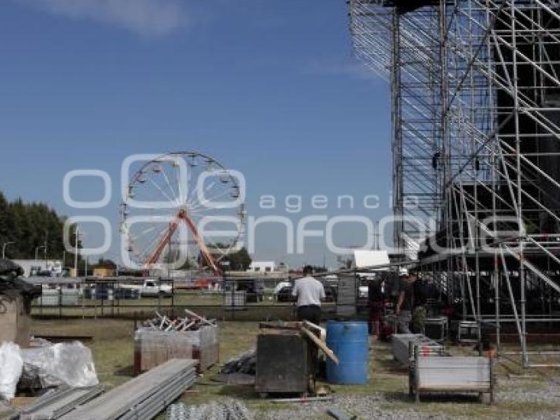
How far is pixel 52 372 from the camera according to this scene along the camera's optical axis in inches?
421

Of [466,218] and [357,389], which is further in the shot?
[466,218]

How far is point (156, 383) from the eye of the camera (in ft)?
31.1

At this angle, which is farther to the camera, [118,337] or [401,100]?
[401,100]

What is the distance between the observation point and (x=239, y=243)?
47151 millimetres

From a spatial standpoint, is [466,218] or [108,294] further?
[108,294]

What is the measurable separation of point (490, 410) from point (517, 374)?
3.46 m

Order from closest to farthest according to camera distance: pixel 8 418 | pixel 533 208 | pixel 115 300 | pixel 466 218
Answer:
pixel 8 418
pixel 466 218
pixel 533 208
pixel 115 300

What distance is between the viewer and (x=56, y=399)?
923cm

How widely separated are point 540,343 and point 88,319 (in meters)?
16.2

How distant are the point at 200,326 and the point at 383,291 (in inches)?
415

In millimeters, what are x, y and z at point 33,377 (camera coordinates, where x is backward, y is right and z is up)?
(-10619, -3164, -2157)

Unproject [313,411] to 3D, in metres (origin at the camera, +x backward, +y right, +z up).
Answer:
(-9.54, 0.39, -2.32)

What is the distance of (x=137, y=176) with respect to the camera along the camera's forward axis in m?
45.6

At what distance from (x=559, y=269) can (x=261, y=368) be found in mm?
12983

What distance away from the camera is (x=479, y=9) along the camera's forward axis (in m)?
17.5

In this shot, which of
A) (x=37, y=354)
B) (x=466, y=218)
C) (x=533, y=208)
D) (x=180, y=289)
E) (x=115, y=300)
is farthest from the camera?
(x=180, y=289)

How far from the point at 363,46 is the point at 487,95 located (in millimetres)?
12008

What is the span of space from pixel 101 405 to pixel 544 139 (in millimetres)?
15292

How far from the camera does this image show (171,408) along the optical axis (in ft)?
31.2

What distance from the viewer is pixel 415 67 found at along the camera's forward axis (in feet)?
102

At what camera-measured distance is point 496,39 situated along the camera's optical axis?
14.4 metres

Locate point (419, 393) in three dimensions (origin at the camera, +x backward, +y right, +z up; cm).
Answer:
(-1022, 172, -227)
